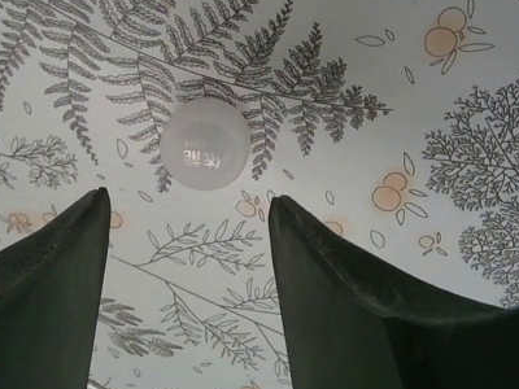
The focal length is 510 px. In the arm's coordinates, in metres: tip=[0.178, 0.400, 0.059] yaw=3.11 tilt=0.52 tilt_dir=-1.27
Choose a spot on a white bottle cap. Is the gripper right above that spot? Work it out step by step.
White bottle cap: at (205, 147)
Where the gripper would land: (213, 142)
Gap right in the picture ~ -0.003 m
Gap up in the picture ~ -0.002 m
Picture right, in the arm's axes = (cos(yaw), sin(yaw)) = (cos(3.11), sin(3.11)) = (-1.000, 0.032)
Picture up, in the arm's axes = (-sin(yaw), cos(yaw)) = (-0.032, -1.000)
Move = gap right * picture right + gap up * picture up = -0.003 * (-1.000, 0.032) + (-0.002) * (-0.032, -1.000) = (0.003, 0.002) m
New position = tip + move = (0.178, 0.400) + (0.003, 0.002) = (0.181, 0.402) m
Distance to move = sqrt(0.003**2 + 0.002**2) = 0.004 m
Lined up (within 0.02 m)? 0.004 < 0.02, so yes
